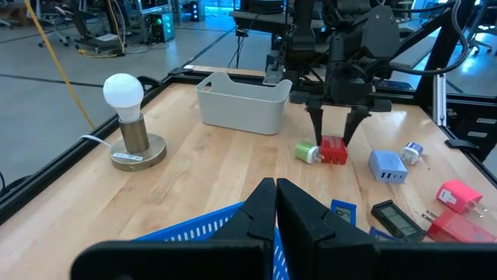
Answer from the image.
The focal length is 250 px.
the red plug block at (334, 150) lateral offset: Right 141 millimeters
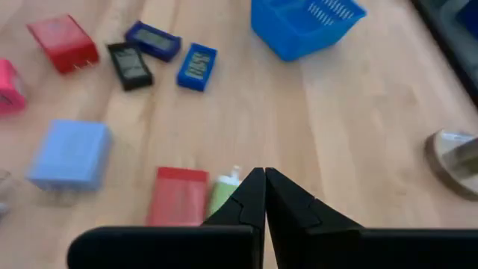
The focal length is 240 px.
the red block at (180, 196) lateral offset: Left 59 millimeters
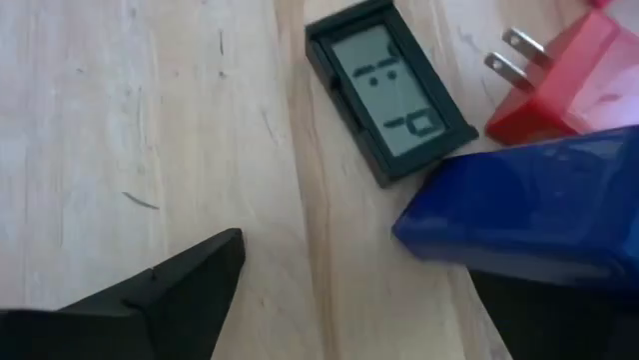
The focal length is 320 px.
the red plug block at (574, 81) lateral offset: Right 73 millimeters
